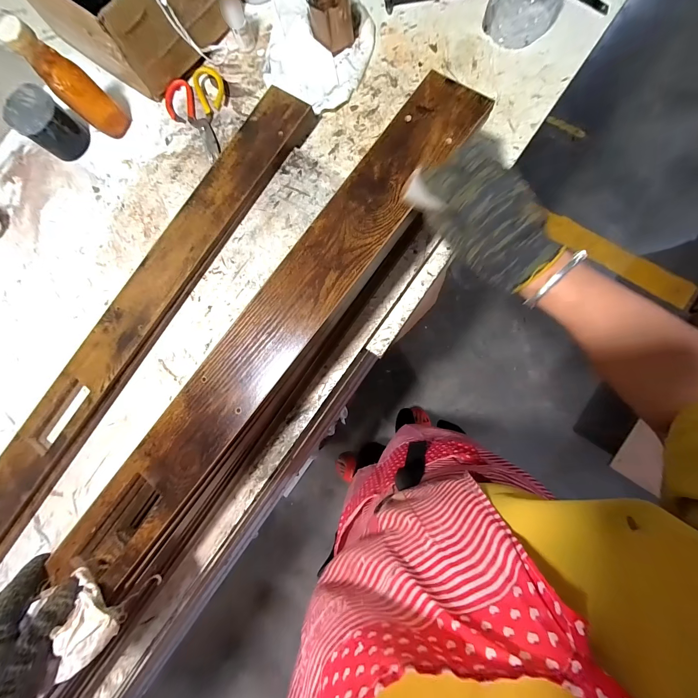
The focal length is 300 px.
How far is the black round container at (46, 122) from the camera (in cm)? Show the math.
Endpoints: (10, 93), (82, 155)
Real size ≈ 17.3 cm
Size in pixels = √((82 − 10)² + (155 − 93)²) = 95 px
Depth = focal length × real size ÷ size in pixels = 300 × 17.3 ÷ 95 = 54.6 cm
